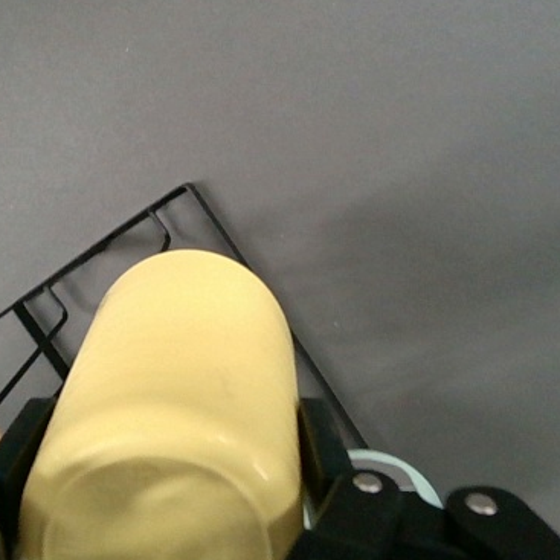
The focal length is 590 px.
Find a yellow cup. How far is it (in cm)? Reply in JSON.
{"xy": [162, 423], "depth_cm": 11.4}
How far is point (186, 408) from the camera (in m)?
0.117
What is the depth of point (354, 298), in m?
0.333
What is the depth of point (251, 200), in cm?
33.2
